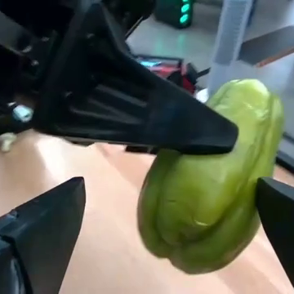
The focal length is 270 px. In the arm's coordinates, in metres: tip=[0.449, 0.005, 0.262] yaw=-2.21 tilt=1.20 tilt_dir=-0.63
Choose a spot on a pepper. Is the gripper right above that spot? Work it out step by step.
Pepper: at (214, 184)
Spot straight below the gripper: (170, 193)
Error right in the image ≈ 0.017 m
Error up in the image ≈ -0.001 m
Image right, in the arm's axes = (cos(yaw), sin(yaw)) = (cos(-2.21), sin(-2.21)) = (-0.597, -0.803)
Image up, in the arm's axes = (-sin(yaw), cos(yaw)) = (0.803, -0.597)
Move = error right × image right + error up × image up = 0.017 × (-0.597, -0.803) + (-0.001) × (0.803, -0.597) = (-0.011, -0.013) m
Target = tip + move = (0.449, 0.005) + (-0.011, -0.013) = (0.438, -0.008) m
Distance to move = √((-0.011)² + (-0.013)²) = 0.017 m
Lined up (within 0.02 m)? 0.017 < 0.02, so yes
